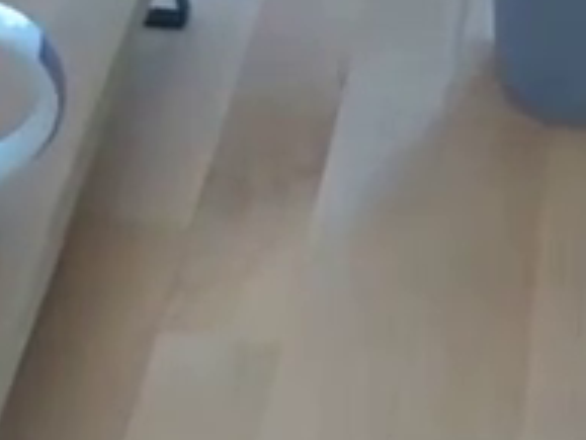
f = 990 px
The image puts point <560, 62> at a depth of 40.3 centimetres.
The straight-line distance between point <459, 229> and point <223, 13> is 16.7 centimetres.
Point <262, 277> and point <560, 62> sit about 15.0 centimetres from each other.
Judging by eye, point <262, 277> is 39.6 centimetres from the camera.
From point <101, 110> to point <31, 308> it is 9.0 centimetres.
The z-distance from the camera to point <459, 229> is 39.9 centimetres.
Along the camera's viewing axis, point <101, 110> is 40.6 centimetres out.
